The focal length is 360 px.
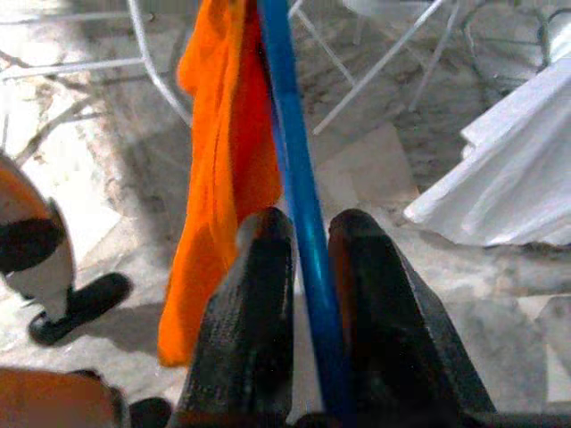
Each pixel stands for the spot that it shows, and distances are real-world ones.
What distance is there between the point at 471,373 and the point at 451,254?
0.977 m

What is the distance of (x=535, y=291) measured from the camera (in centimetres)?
94.2

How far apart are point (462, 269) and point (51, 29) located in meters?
1.349

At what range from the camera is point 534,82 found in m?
0.628

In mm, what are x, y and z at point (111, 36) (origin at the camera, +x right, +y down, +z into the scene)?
(-535, -533, 1115)

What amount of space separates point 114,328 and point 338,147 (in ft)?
2.392

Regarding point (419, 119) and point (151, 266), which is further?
point (419, 119)

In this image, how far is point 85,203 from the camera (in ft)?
2.661

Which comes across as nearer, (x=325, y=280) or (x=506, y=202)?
(x=325, y=280)

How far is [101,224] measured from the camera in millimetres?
793

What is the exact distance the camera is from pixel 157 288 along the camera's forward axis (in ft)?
2.445

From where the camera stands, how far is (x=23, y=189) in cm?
38.0

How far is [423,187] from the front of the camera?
1047mm

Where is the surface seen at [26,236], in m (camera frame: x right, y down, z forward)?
(-0.284, 0.030, 0.399)

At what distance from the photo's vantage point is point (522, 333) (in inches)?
34.47

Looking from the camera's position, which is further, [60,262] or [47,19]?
[47,19]

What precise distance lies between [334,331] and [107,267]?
30.70 inches

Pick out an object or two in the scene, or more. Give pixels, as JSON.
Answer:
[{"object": "shirt", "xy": [219, 170]}]
